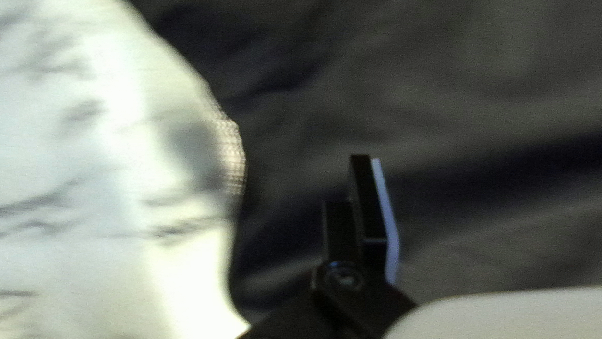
[request] Check if point <524, 68> is closer to camera than point <229, 237>. Yes or no?
[reply] Yes
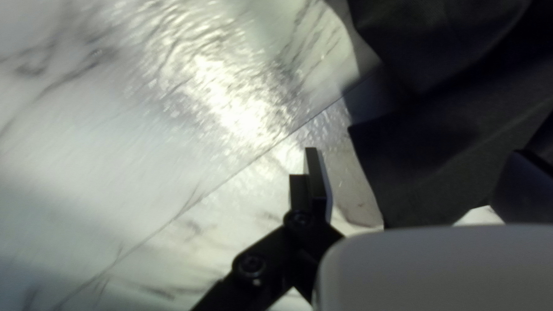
[request] Check if point <56, 47> is closer to camera than point <423, 108>. Yes or no?
[reply] Yes
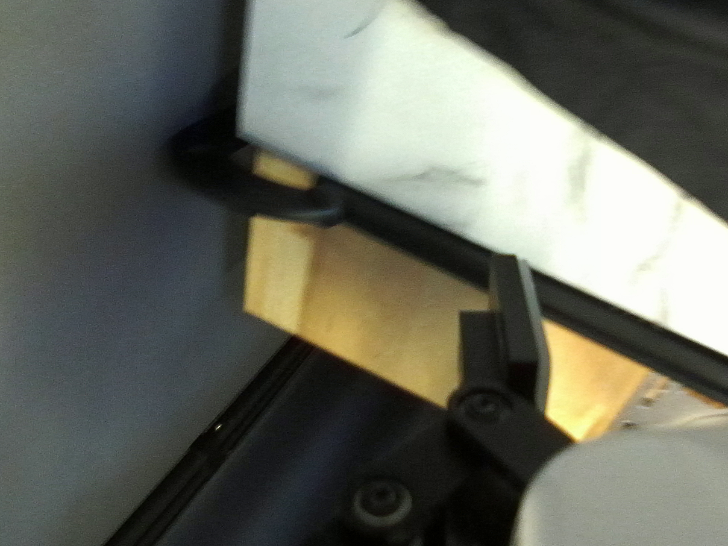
[request] Check if point <633, 205> is closer to camera than point <259, 274>. Yes or no?
[reply] Yes
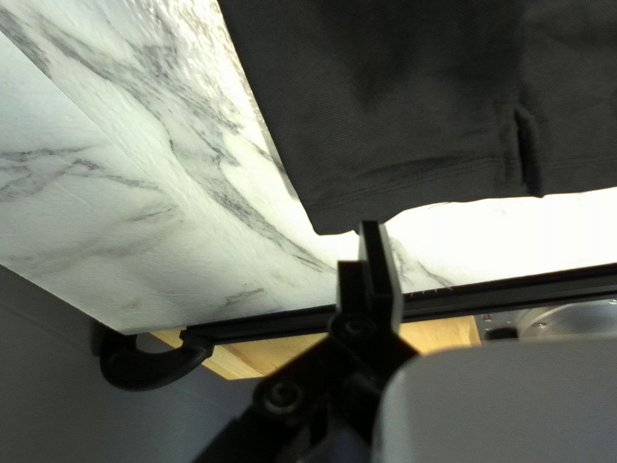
[request] Check if point <336, 61> is closer to camera than point <500, 357>. Yes or no?
[reply] No
